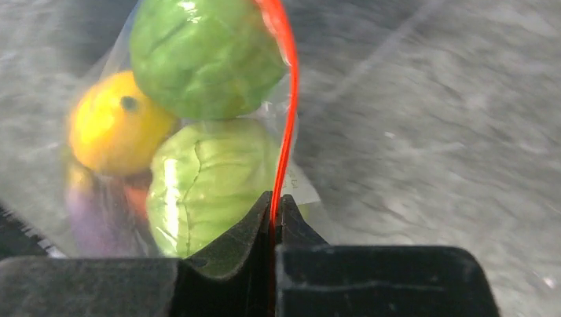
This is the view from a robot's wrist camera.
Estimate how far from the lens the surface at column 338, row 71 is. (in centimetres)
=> Roughly 24.8 cm from the viewpoint.
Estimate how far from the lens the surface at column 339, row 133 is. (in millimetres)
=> The surface at column 339, row 133 sits about 248 mm away.
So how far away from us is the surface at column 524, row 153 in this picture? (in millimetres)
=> It's about 208 mm away.
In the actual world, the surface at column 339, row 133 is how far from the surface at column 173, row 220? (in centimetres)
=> Approximately 13.8 cm.
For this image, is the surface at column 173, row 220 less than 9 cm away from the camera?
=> No
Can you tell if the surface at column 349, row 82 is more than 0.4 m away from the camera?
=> No
